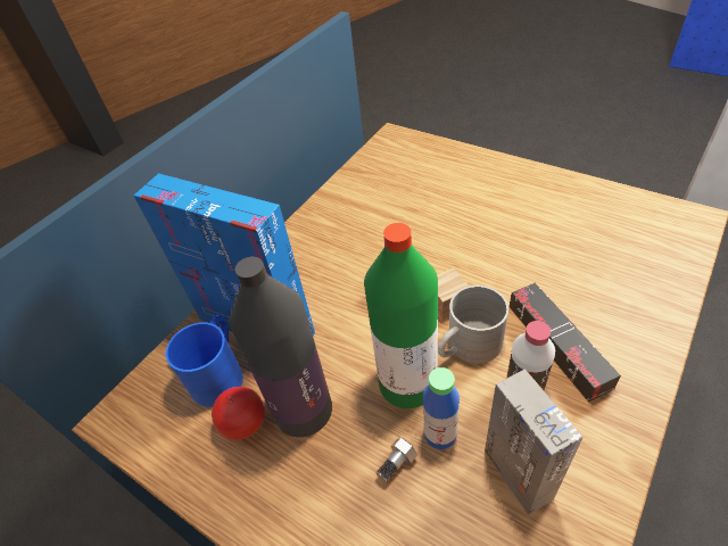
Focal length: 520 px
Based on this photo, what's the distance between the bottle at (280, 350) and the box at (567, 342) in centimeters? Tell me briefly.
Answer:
roughly 42.9 centimeters
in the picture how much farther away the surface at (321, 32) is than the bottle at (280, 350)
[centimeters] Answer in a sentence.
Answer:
My estimate is 49.8 centimeters.
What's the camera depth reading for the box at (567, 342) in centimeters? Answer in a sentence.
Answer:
The camera is 76.9 centimeters from the box at (567, 342).
